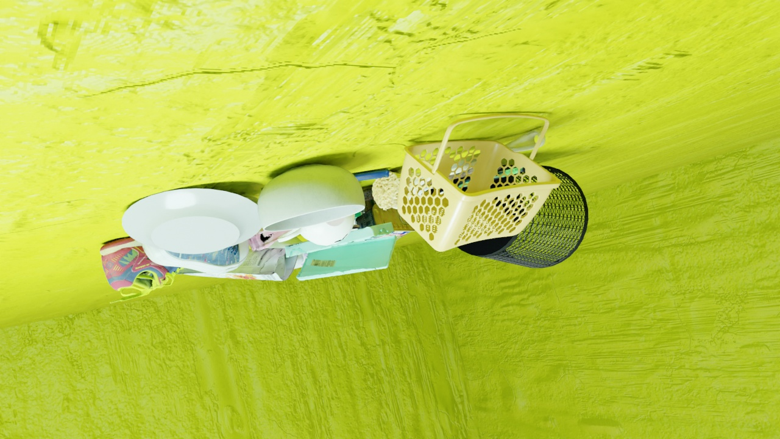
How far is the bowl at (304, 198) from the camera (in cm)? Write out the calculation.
Edges: (257, 208), (360, 183)
Real span ≈ 13.2 cm
Span in the image = √((360 − 257)² + (208 − 183)²) = 106 px
Focal length ≈ 560 px
Depth = focal length × real span ÷ span in the image = 560 × 13.2 ÷ 106 = 69.7 cm
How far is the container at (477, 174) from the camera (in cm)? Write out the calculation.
Edges: (398, 182), (560, 182)
Real span ≈ 20.6 cm
Span in the image = 560 − 398 = 162 px
Depth = focal length × real span ÷ span in the image = 560 × 20.6 ÷ 162 = 71.2 cm
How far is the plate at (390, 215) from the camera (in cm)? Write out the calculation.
Edges: (356, 225), (409, 225)
Real span ≈ 11.0 cm
Span in the image = 409 − 356 = 53 px
Depth = focal length × real span ÷ span in the image = 560 × 11.0 ÷ 53 = 116.2 cm
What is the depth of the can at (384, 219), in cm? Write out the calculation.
Edges: (359, 217), (413, 230)
Real span ≈ 10.0 cm
Span in the image = √((413 − 359)² + (230 − 217)²) = 56 px
Depth = focal length × real span ÷ span in the image = 560 × 10.0 ÷ 56 = 100.0 cm
